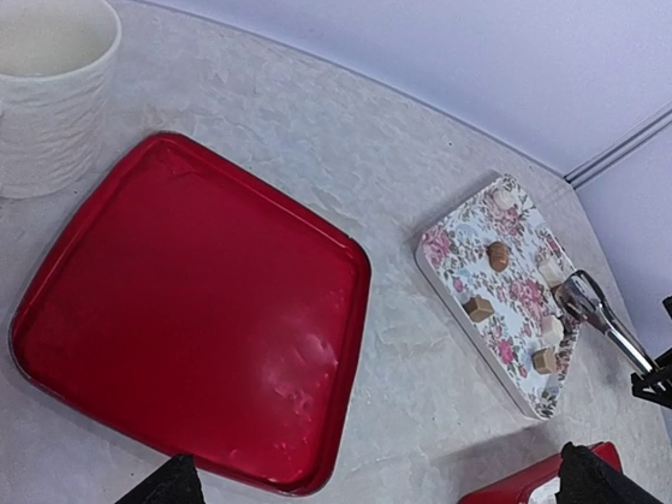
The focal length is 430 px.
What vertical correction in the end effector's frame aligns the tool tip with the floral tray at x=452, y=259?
81 mm down
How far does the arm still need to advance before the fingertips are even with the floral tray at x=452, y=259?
302 mm
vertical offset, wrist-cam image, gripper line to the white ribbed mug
135 mm up
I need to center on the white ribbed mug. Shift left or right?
left
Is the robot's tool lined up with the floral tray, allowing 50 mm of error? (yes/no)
no
